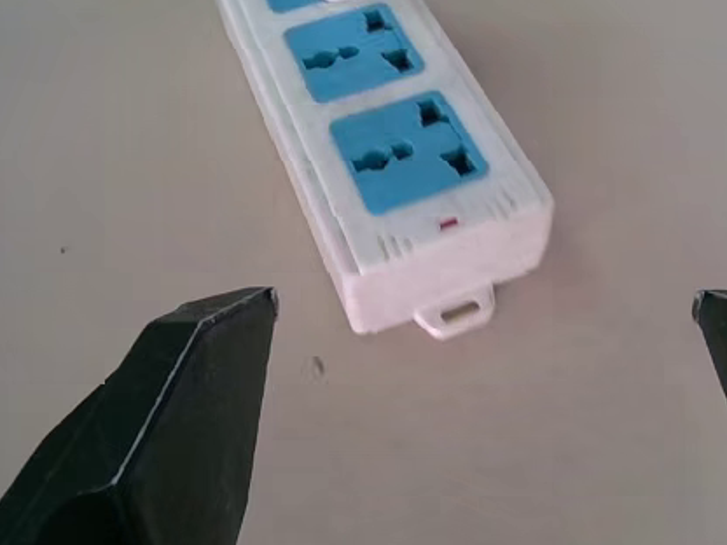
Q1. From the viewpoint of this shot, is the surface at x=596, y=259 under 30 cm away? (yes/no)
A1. Yes.

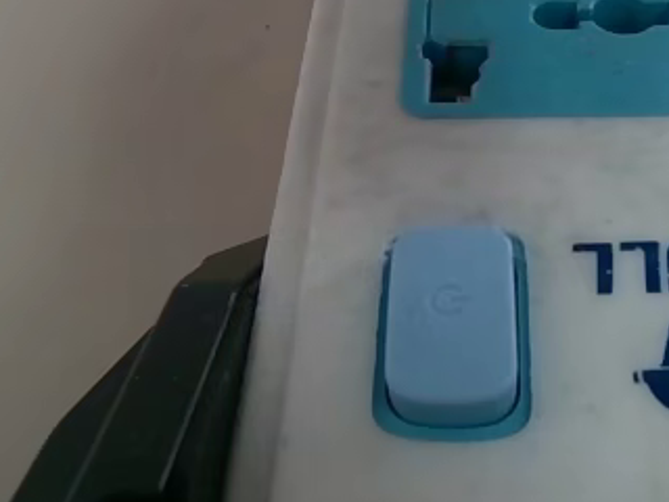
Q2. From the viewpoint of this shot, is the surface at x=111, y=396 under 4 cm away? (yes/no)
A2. No.

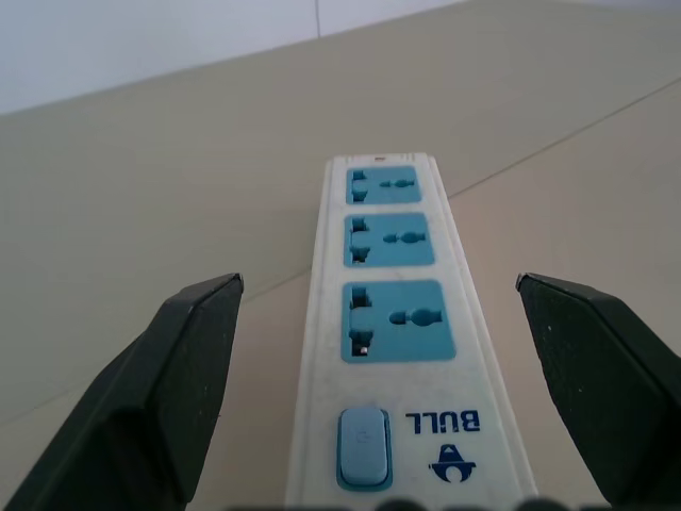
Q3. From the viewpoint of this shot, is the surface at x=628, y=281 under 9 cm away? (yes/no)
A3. No.

